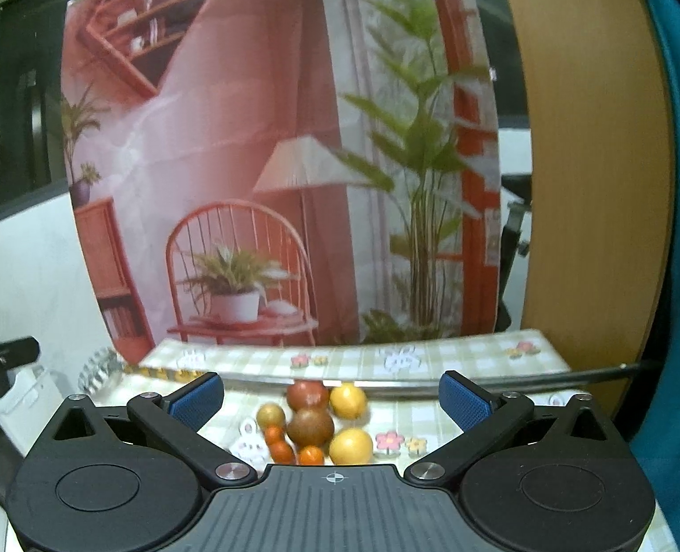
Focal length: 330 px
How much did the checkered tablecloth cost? The photo can't show what the tablecloth cost.
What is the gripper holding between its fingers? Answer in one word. Nothing
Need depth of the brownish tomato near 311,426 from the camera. 42.5 cm
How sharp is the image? Somewhat soft and hazy
